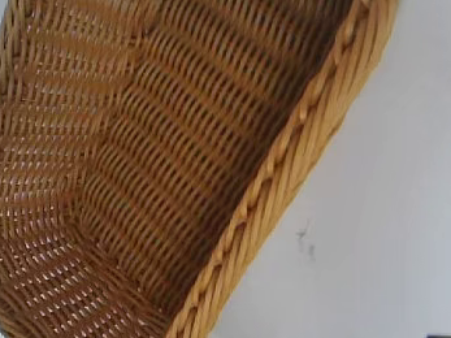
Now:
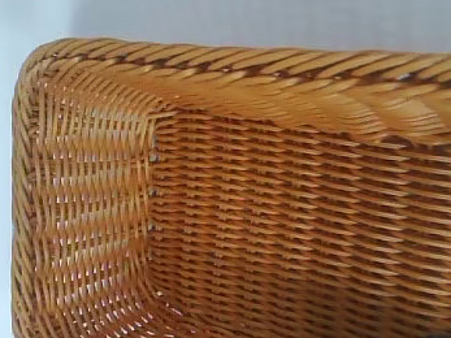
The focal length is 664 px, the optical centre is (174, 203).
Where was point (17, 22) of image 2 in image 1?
hidden
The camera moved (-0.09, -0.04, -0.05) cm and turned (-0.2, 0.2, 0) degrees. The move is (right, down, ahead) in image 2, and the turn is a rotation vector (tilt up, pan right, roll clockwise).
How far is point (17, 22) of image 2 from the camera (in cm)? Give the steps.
In image 1: hidden, so can't triangulate
Estimated depth: about 46.5 cm
